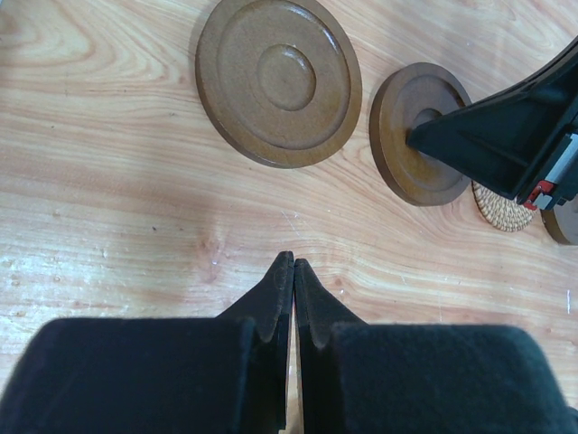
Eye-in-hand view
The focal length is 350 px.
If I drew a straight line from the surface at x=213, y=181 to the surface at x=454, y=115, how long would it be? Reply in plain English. The segment joining the surface at x=213, y=181 and the surface at x=454, y=115 has a length of 16.2 cm.
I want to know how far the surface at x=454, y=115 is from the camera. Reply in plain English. Seen from the camera, the surface at x=454, y=115 lies at a depth of 23.1 cm.
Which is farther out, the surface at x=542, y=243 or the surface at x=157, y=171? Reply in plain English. Between the surface at x=542, y=243 and the surface at x=157, y=171, the one lying at greater depth is the surface at x=542, y=243.
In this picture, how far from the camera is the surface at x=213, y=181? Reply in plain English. The camera sees the surface at x=213, y=181 at a depth of 20.2 cm.
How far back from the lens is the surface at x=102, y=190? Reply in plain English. Seen from the camera, the surface at x=102, y=190 lies at a depth of 17.6 cm.
